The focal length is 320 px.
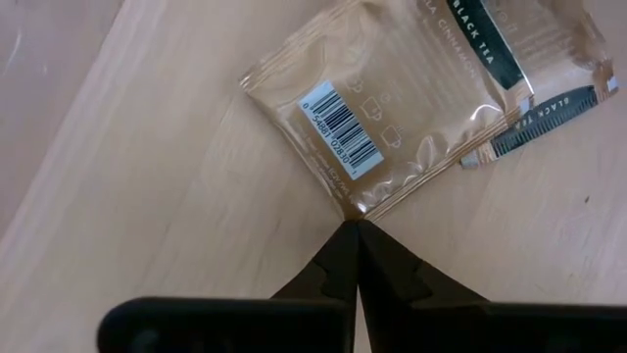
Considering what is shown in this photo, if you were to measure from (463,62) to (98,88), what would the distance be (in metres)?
0.112

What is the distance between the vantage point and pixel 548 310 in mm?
34

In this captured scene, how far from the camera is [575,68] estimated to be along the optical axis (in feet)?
0.325

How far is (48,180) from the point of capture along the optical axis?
0.311ft

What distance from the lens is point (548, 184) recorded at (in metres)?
0.104

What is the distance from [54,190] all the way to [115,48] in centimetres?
4.7

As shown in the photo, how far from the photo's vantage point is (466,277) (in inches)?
4.03

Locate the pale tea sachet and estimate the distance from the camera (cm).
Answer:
[393,108], 9.7 cm

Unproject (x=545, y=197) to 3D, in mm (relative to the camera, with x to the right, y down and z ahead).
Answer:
(76, 6, 104)

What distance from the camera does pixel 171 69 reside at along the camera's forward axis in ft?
0.319

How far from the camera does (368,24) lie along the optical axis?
9.6 centimetres

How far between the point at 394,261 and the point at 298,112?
51mm

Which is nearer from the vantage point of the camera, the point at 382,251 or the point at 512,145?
the point at 382,251

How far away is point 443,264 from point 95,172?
0.112 metres

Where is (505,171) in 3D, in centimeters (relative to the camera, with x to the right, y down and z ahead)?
(6.2, -0.3, 10.3)

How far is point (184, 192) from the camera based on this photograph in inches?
3.83
